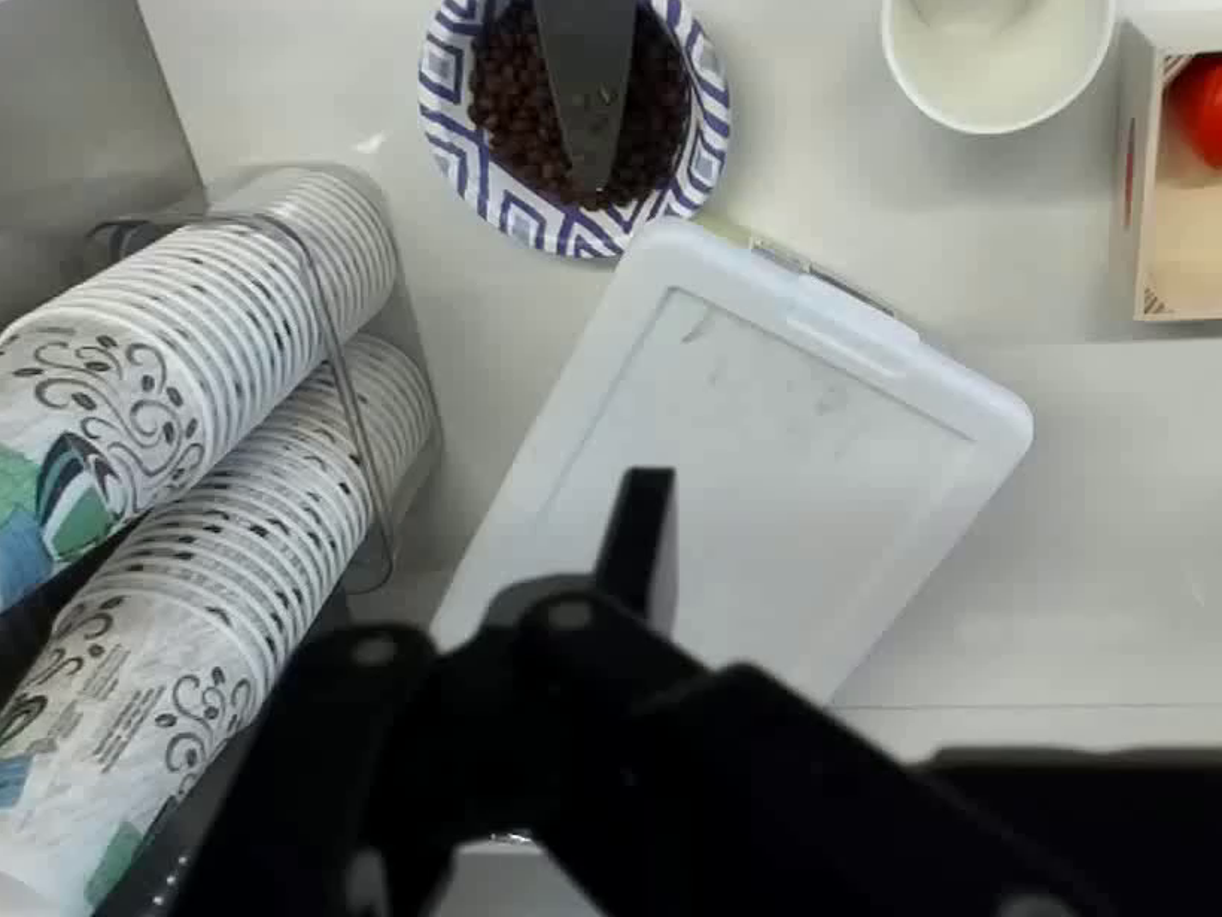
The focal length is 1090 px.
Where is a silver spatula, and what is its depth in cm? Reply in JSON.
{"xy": [589, 36], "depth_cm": 50.3}
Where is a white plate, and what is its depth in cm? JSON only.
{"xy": [446, 69], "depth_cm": 51.8}
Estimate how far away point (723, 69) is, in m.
0.543
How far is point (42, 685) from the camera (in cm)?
41.1
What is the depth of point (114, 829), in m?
0.386
